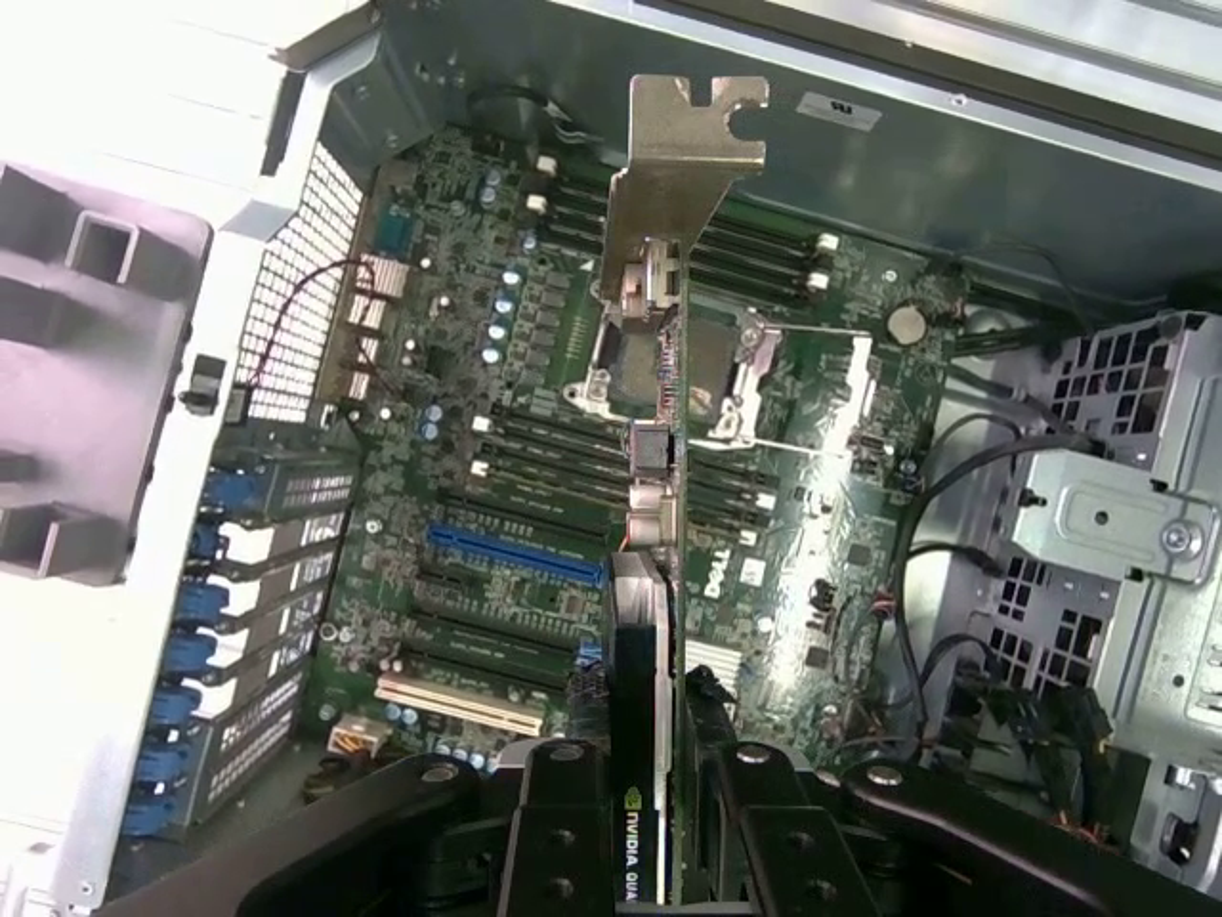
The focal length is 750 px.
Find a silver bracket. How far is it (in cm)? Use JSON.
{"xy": [1096, 516], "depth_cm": 31.8}
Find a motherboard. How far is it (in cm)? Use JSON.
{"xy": [503, 386], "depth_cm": 38.9}
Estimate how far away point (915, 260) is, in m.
0.394
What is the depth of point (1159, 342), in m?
0.337
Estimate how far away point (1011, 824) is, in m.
0.090
